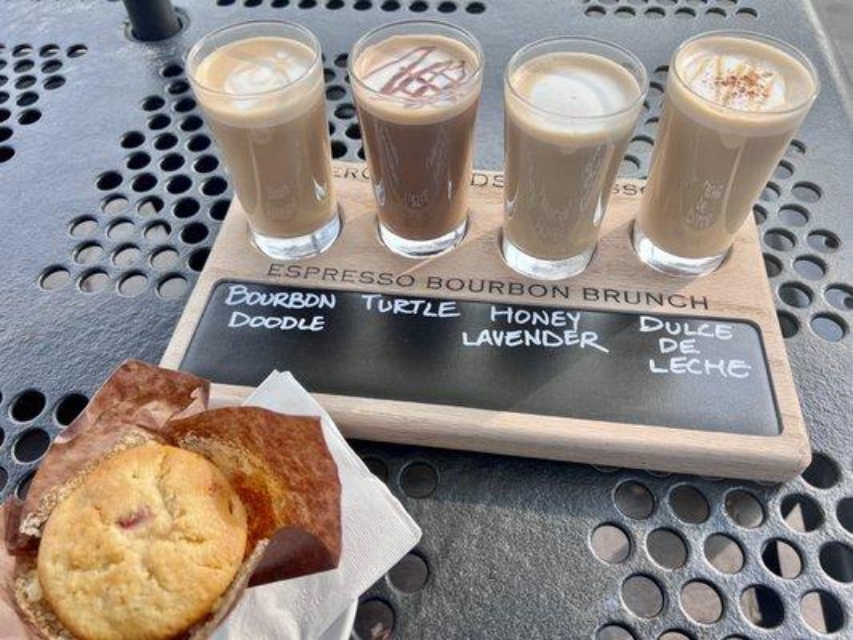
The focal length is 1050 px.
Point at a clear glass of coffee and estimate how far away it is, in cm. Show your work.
Location: (717, 146)
Edge pixels: (663, 271), (765, 37)
Span in pixels = sqrt((765 - 663)^2 + (271 - 37)^2) = 255 px
Physical span ≈ 10.7 cm
Distance from the camera = focal length * physical span / span in pixels = 1050 * 10.7 / 255 = 44.1 cm
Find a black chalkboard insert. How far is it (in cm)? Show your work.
Location: (488, 354)
Edge pixels: (196, 330), (767, 383)
Span in pixels = sqrt((767 - 196)^2 + (383 - 330)^2) = 573 px
Physical span ≈ 24.3 cm
Distance from the camera = focal length * physical span / span in pixels = 1050 * 24.3 / 573 = 44.5 cm
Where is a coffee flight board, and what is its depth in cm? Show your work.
Location: (509, 346)
Edge pixels: (188, 303), (792, 384)
Span in pixels = sqrt((792 - 188)^2 + (384 - 303)^2) = 609 px
Physical span ≈ 26.0 cm
Distance from the camera = focal length * physical span / span in pixels = 1050 * 26.0 / 609 = 44.8 cm
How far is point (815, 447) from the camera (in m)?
0.42
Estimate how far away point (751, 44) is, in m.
0.45
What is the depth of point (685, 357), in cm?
44.0
